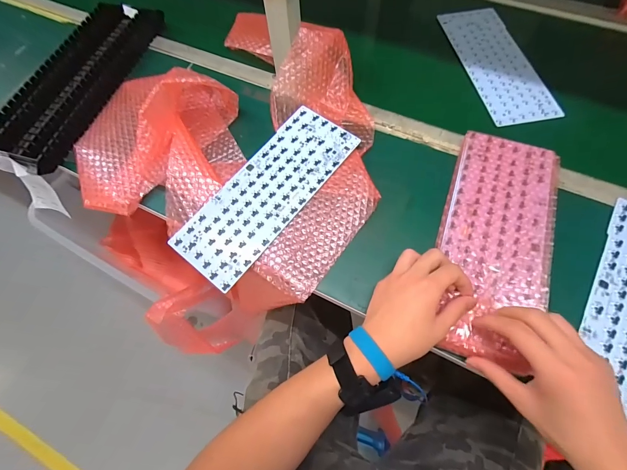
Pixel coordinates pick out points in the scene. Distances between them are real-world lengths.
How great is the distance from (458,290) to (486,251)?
0.234 ft

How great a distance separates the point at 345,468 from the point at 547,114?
25.37 inches

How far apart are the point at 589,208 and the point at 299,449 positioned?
510 mm

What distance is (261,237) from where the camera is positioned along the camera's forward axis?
0.429 meters

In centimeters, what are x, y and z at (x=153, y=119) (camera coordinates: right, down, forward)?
(-24.3, -17.6, 45.6)

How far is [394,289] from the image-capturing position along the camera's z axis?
13.53 inches

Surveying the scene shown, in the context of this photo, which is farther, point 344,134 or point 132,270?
point 132,270

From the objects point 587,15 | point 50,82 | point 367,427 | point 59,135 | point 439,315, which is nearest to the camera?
point 439,315

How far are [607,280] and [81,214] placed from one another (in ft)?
3.896

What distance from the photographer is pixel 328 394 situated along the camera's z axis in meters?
0.323

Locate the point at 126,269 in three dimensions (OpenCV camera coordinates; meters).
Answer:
(-0.638, 0.119, 1.024)

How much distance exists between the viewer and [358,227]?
43.3cm

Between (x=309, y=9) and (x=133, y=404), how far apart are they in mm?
1531

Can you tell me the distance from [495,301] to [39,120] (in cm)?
77.8

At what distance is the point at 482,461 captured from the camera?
421 mm

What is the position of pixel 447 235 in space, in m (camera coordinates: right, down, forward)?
(0.179, 0.001, 0.400)

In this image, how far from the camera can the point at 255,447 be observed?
0.322 m

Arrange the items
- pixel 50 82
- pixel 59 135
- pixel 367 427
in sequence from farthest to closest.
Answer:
pixel 367 427
pixel 50 82
pixel 59 135

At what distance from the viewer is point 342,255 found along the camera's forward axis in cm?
42.2

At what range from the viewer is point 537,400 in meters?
0.282

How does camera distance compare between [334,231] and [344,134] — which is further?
[344,134]

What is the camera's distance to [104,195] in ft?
1.464

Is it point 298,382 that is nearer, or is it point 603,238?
point 298,382
